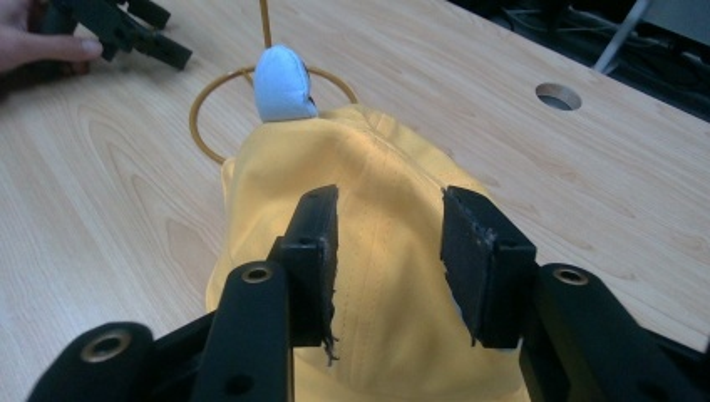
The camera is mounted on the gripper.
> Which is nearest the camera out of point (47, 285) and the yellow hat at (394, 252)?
the yellow hat at (394, 252)
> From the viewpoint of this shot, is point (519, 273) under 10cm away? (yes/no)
yes
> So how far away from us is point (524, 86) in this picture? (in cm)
That's 40.8cm.
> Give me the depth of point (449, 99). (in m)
About 0.385m from the camera.
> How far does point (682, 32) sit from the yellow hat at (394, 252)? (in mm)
roughly 1751mm
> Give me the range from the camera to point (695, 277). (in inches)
10.7in or so.
